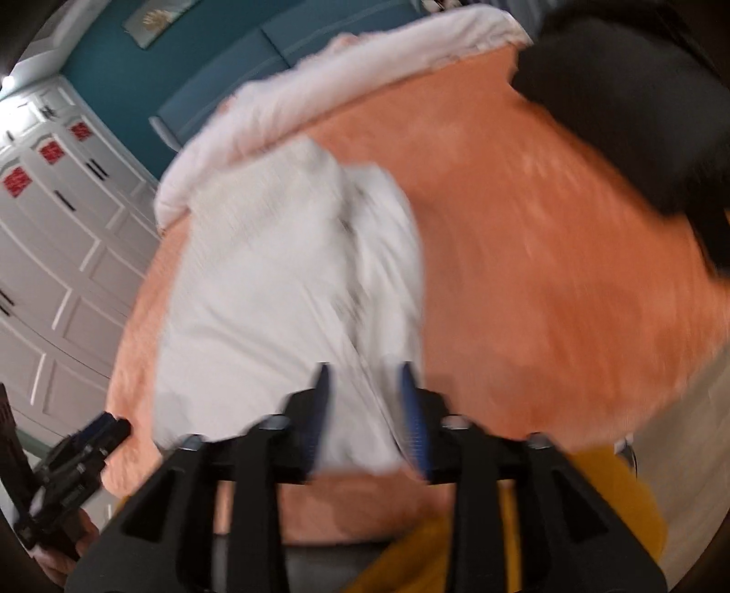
**Question:** Find the depth of the surface at (546, 103).
**Answer:** 30.6 cm

**Question:** In this picture, how far from the camera is the surface at (478, 67)?
**Answer:** 60.0 cm

**Question:** Which sits further from the lens, the surface at (203, 127) or the surface at (508, 232)?
**Answer:** the surface at (203, 127)

**Question:** How far back from the lens is the surface at (411, 58)?
**Answer:** 67.4 cm

**Question:** The surface at (601, 322) or the surface at (184, 170): which one is nearer the camera?
**Answer:** the surface at (601, 322)

